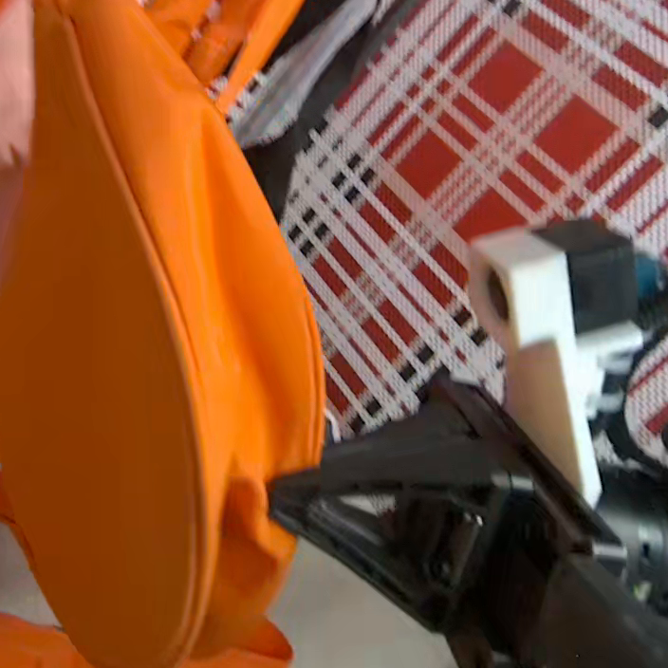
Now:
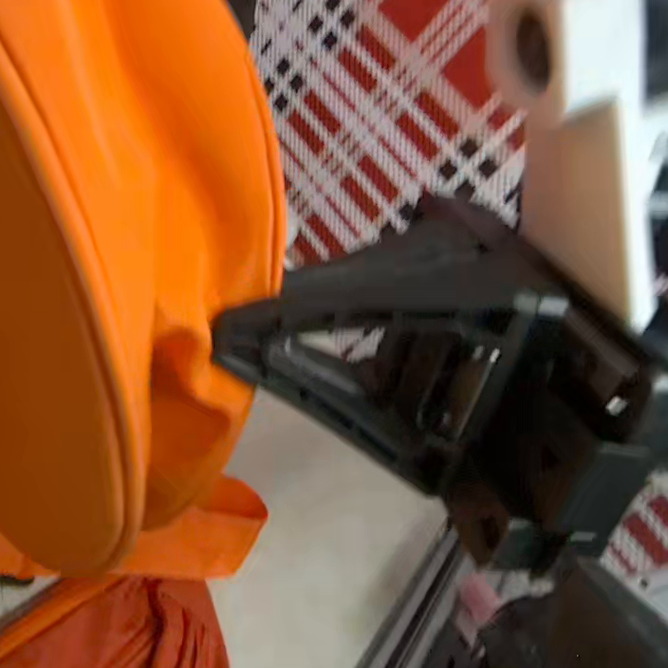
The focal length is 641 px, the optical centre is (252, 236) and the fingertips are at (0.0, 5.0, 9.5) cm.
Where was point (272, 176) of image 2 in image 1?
[314, 380]
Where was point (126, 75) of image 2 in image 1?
[226, 306]
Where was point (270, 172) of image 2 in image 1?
[314, 374]
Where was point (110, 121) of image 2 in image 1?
[217, 338]
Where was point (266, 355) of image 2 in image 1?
[307, 512]
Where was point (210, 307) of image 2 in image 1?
[266, 473]
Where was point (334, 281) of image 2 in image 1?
[360, 456]
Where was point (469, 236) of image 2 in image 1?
[462, 421]
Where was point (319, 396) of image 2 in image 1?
[348, 545]
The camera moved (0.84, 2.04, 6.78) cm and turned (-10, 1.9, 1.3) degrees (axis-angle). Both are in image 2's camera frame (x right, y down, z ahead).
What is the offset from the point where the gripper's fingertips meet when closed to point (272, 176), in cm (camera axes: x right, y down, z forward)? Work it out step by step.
Same point in image 1: (314, 380)
Lens distortion: small, but non-square pixels can throw off triangulation
Depth ≈ 15.7 cm
Right of the camera = (x − centre x) × depth ÷ focal length = (272 − 252) × 15.7 ÷ 641 = 0.5 cm
Down from the camera = (y − centre y) × depth ÷ focal length = (176 − 236) × 15.7 ÷ 641 = -1.5 cm
Offset = (right, down, depth) − fingertips = (0.5, -1.5, 15.7) − (0.0, 5.0, 9.5) = (0.5, -6.5, 6.2) cm
Between the fingers? no
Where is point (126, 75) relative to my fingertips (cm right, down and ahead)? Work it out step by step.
Same point in image 1: (226, 306)
Lens distortion: small, but non-square pixels can throw off triangulation
Depth ≈ 13.2 cm
Right of the camera ≈ -2.6 cm
Down from the camera ≈ -3.1 cm
Offset = (right, down, depth) − fingertips = (-2.6, -3.1, 13.2) − (0.0, 5.0, 9.5) = (-2.6, -8.1, 3.7) cm
Between the fingers? no
